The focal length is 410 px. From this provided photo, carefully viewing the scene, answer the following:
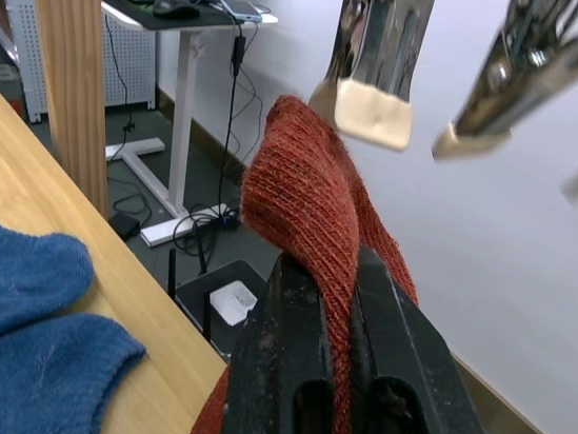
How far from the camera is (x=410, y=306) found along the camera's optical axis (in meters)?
0.068

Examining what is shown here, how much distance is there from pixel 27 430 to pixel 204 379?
94 mm

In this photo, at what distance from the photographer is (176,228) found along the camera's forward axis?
49.70 inches

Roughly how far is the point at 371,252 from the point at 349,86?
0.045m

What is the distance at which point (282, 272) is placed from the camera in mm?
73

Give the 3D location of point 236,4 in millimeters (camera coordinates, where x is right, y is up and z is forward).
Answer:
(-138, 555, 1057)

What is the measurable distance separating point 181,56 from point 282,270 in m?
1.086

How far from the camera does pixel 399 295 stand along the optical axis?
0.227 feet

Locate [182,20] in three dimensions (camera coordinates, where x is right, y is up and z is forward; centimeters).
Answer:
(-23.8, 43.9, 90.2)

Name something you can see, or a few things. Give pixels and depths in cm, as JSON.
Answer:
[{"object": "rust red sock", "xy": [312, 199], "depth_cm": 7.7}]

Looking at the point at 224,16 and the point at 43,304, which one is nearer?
the point at 43,304

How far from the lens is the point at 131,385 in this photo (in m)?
0.236

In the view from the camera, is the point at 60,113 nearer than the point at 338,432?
No

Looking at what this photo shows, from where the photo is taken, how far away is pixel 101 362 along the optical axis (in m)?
0.230

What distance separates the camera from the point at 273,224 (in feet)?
0.258

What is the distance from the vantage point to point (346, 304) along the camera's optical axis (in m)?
0.068

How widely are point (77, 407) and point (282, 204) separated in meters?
0.199

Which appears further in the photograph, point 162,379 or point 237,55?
point 237,55
